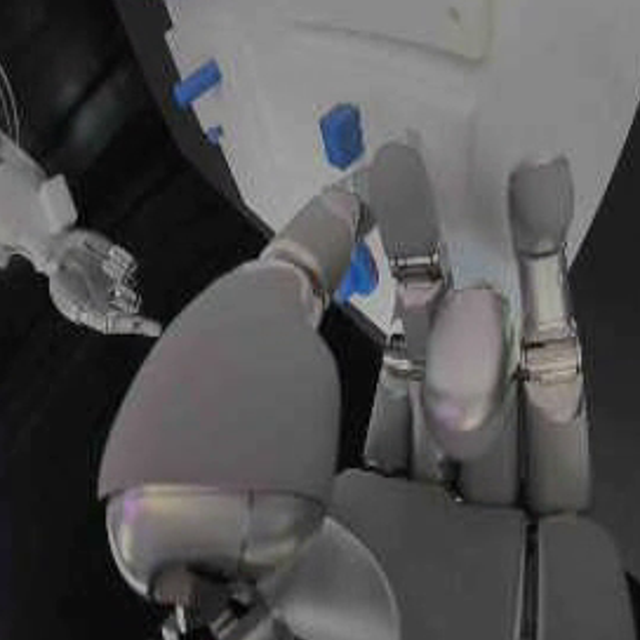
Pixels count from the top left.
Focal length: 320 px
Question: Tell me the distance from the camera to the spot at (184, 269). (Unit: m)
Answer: 0.964 meters

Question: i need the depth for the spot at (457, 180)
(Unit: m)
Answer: 0.122 meters

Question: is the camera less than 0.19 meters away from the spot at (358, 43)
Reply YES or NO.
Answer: YES

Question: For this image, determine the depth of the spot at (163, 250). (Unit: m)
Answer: 1.004 meters

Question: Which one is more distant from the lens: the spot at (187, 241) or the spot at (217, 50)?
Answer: The spot at (187, 241)

